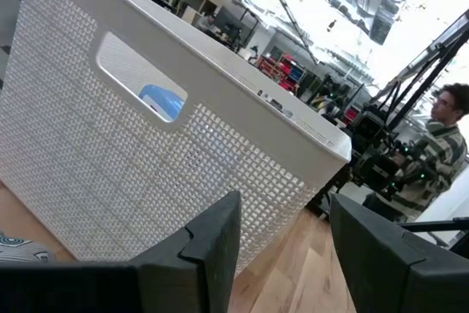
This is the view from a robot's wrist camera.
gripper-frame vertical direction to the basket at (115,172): down
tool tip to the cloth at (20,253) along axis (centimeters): 4.7
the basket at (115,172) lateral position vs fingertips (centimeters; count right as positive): -12.7
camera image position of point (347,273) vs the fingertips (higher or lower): lower
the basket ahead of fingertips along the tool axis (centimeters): 10.5
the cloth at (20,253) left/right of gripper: left
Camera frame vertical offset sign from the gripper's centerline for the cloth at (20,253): down
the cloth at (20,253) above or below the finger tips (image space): below
